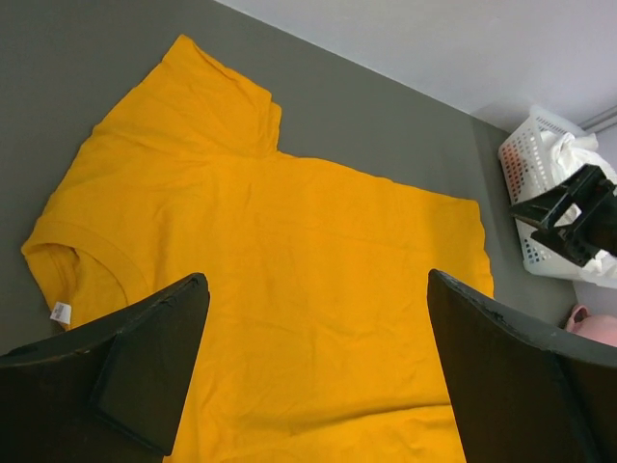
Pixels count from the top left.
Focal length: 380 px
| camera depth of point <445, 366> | 127 mm |
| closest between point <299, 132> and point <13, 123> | Point <13, 123> |
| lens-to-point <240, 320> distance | 388 mm |
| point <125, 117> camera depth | 392 mm |
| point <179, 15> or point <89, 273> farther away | Point <179, 15> |
